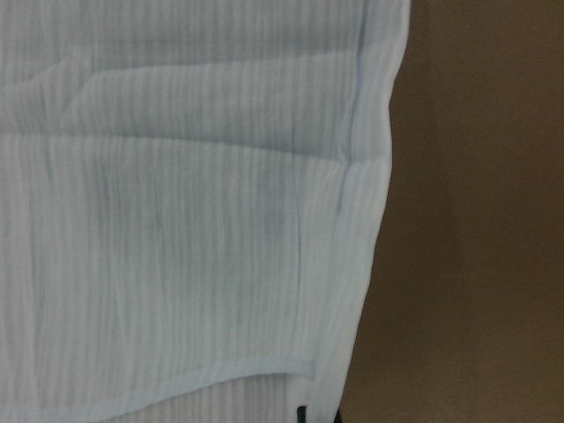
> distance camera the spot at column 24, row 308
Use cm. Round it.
It's 18 cm away.
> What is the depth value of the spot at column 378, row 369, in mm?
175 mm.
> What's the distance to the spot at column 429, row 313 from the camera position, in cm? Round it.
Looks like 17 cm.
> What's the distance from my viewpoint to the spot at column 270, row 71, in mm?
It's roughly 165 mm from the lens.
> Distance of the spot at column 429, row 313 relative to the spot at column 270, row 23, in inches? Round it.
About 5 in apart.
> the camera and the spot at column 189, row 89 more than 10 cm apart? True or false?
True
